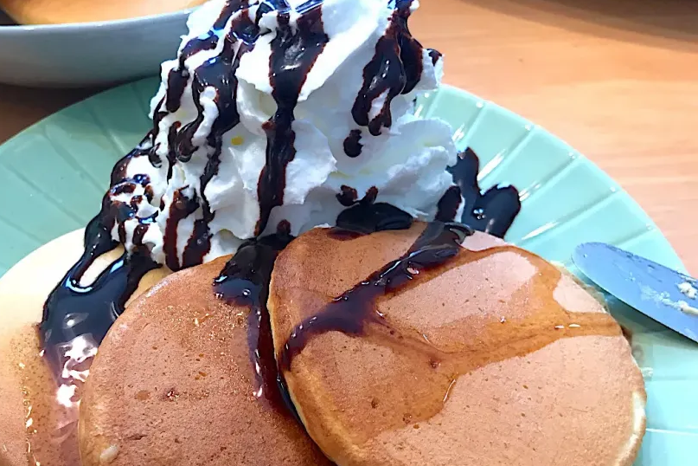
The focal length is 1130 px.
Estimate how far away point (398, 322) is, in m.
0.305
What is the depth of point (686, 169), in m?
0.415
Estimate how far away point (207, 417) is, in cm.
29.2
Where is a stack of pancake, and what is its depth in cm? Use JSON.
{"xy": [311, 417], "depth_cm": 28.6}
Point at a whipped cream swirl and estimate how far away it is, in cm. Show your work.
Position in the image: (282, 120)
Edge pixels: (105, 221), (418, 44)
Span in the image = sqrt((418 - 105)^2 + (221 - 44)^2) = 360 px
Physical span ≈ 10.6 cm
Distance from the camera = focal length * physical span / span in the image = 1130 * 10.6 / 360 = 33.3 cm
